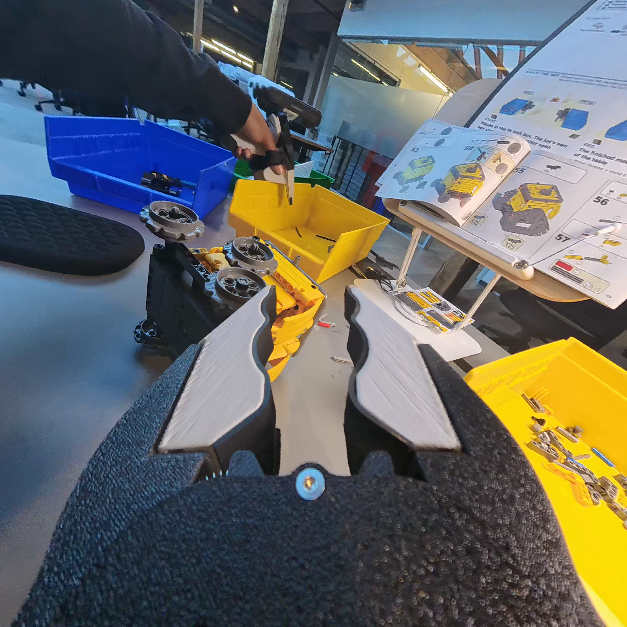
1. distance from camera to the point at 578,355? A rough figure will do.
35 cm.
2. Of the table located at 68,339 and the point at 281,7, which one is farther from the camera?
The point at 281,7.
3. Measure the straight-line distance from the table located at 68,339 to the point at 410,155. A rough figure will do.
53 cm.
4. At what distance from the camera does the point at 418,570 appear? A rough figure will do.
4 cm.
5. Kindly provide the distance between the point at 578,355 and the point at 418,570. A rough figure will do.
46 cm.
6. Compute the depth difference, the point at 410,155 minus the point at 114,599. A rough figure will do.
41 cm.
7. How far is the point at 114,599 located from the point at 579,441? A rough figure will do.
50 cm.
